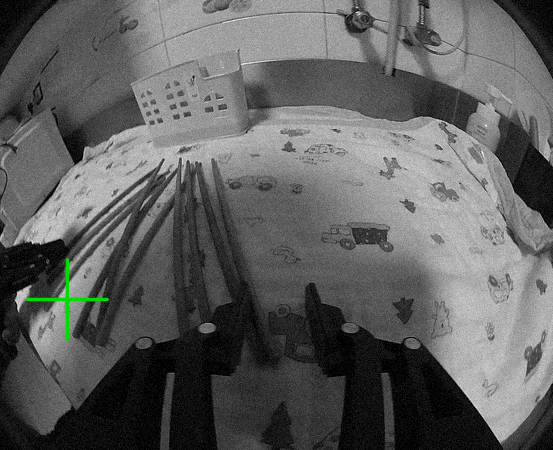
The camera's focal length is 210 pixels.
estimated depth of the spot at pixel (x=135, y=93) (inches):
9.8
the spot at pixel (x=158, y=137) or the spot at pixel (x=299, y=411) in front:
spot at pixel (x=299, y=411)
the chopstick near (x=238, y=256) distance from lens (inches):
6.0
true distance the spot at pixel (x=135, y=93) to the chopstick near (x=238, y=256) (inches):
14.0
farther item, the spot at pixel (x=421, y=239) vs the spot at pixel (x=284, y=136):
spot at pixel (x=284, y=136)
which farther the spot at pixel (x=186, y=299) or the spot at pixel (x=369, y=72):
spot at pixel (x=369, y=72)
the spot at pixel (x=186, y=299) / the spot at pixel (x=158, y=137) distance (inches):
13.0
